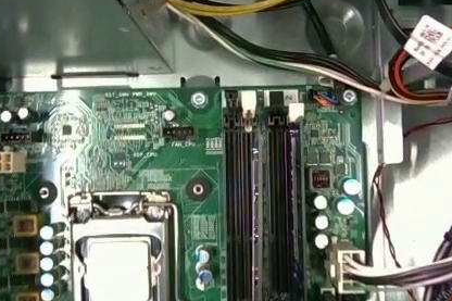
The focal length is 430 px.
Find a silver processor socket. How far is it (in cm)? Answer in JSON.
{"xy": [118, 268], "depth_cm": 20.3}
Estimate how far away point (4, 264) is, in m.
0.208
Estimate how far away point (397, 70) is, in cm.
18.4
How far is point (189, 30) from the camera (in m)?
0.220
